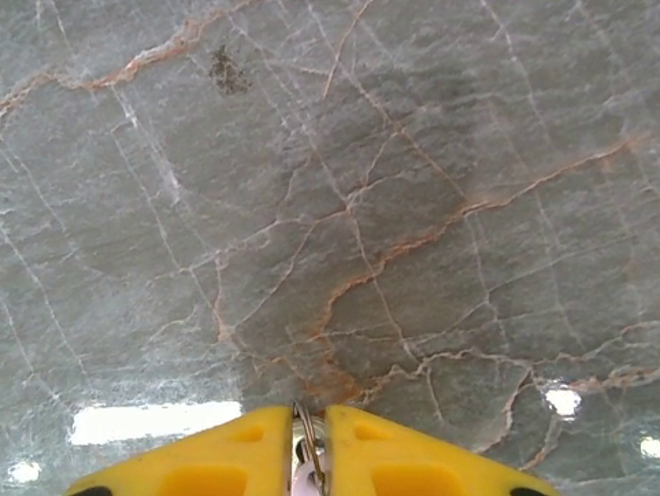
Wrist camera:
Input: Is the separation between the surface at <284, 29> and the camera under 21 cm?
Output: yep
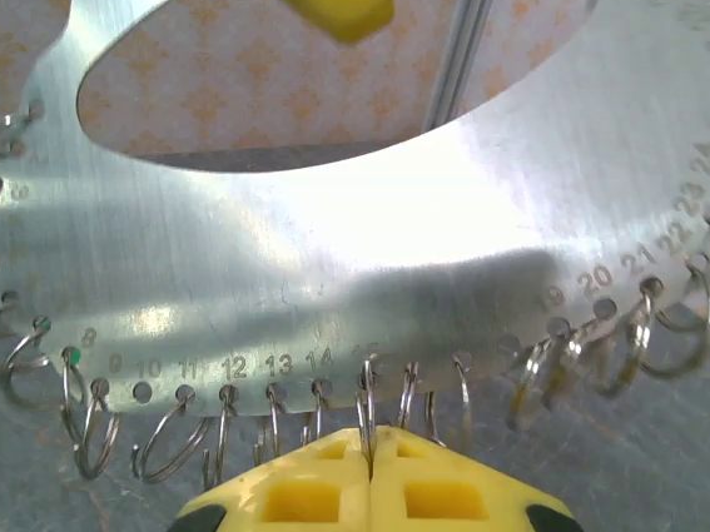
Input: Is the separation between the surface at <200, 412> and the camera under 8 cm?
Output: nope
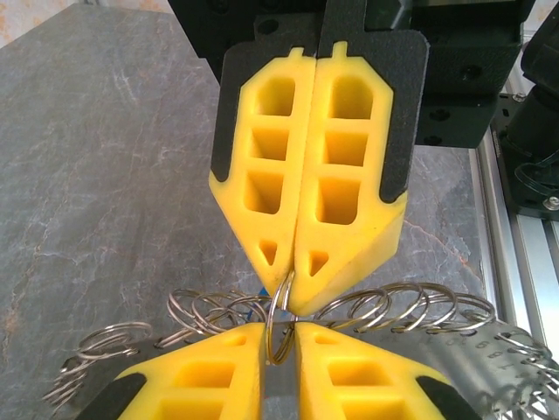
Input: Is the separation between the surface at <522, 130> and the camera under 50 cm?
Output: yep
